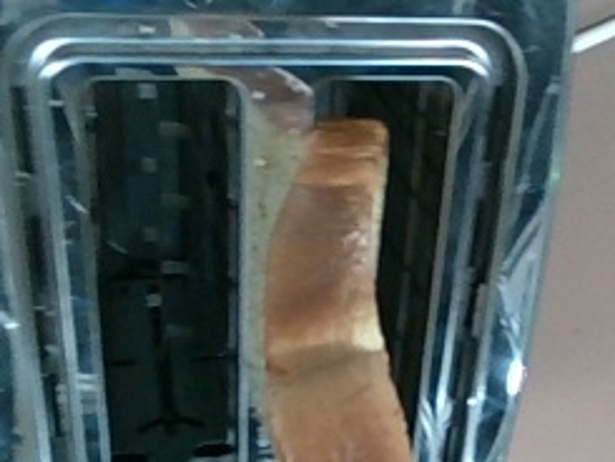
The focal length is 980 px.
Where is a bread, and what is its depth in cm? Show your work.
Position in the image: (337, 425)
Opposite edges: (266, 392), (389, 380)
Apparent size = sqrt((389 - 266)**2 + (392 - 380)**2) = 124 px
Actual size ~ 1.9 cm
Depth = focal length * actual size / apparent size = 980 * 1.9 / 124 = 15.0 cm
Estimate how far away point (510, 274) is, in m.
0.271
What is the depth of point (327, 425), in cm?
13.9
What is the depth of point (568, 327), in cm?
52.4
